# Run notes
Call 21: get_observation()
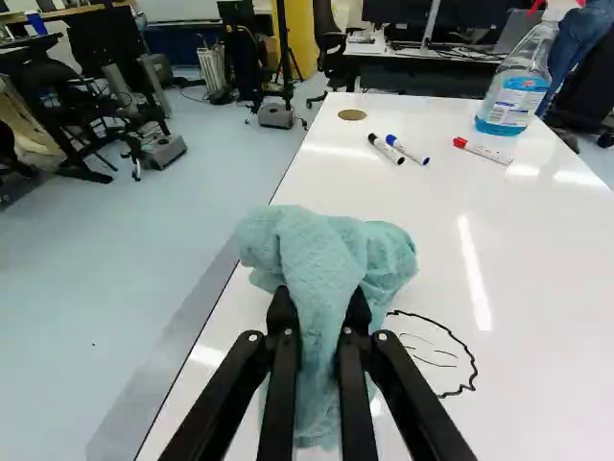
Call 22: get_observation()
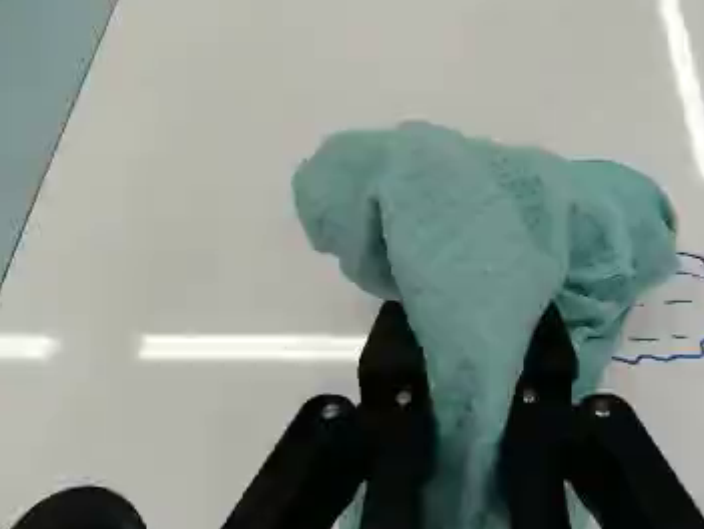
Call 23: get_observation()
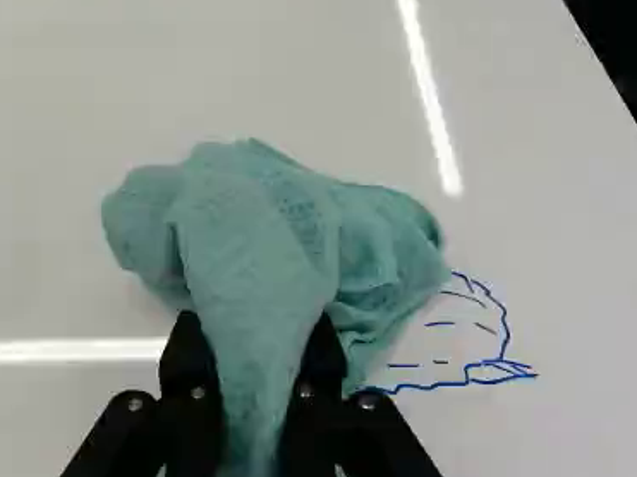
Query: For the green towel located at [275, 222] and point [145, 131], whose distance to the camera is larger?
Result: Looking at the green towel located at [275, 222] and point [145, 131], the one further back is point [145, 131].
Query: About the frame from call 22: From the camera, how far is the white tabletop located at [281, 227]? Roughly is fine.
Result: The white tabletop located at [281, 227] sits 0.33 meters from the camera.
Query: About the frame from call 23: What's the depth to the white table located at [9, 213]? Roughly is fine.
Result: The z-distance from the camera to the white table located at [9, 213] is 0.23 meters.
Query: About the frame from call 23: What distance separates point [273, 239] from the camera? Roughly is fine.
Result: Point [273, 239] lies at roughly 0.15 meters from the camera.
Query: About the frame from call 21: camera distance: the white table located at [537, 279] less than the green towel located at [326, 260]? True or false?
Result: false
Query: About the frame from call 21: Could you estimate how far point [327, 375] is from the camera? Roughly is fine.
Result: Point [327, 375] appears at a camera distance of 0.13 meters.
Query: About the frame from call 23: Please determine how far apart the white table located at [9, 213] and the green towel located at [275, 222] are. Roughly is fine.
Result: The estimated distance from the green towel located at [275, 222] to the white table located at [9, 213] is 0.20 meters.
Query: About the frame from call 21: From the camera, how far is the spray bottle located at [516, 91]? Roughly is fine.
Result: From the look of it, the spray bottle located at [516, 91] is 0.47 meters from the camera.
